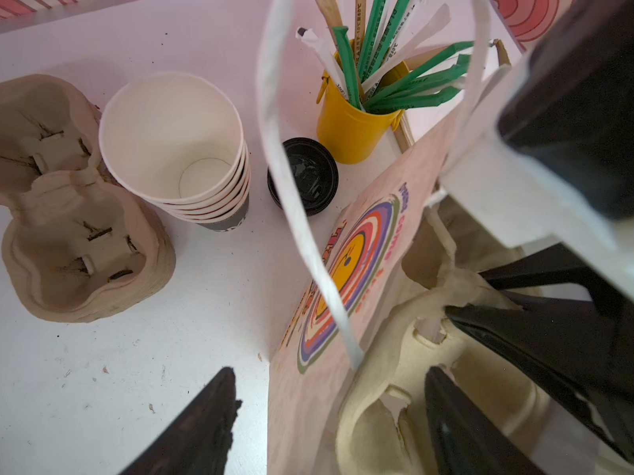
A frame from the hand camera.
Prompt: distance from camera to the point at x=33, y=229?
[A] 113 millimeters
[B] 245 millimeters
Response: [B]

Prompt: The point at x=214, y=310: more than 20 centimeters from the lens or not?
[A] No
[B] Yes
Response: [B]

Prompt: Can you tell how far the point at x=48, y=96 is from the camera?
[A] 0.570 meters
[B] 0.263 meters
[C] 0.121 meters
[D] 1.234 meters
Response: [B]

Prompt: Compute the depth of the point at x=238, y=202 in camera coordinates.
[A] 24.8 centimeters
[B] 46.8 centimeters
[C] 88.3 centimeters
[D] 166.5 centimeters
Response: [A]

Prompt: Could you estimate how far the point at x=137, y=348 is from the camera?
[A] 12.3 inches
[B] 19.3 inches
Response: [A]

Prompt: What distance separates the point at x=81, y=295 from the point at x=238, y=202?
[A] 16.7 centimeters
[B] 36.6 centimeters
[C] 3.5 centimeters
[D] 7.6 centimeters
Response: [A]

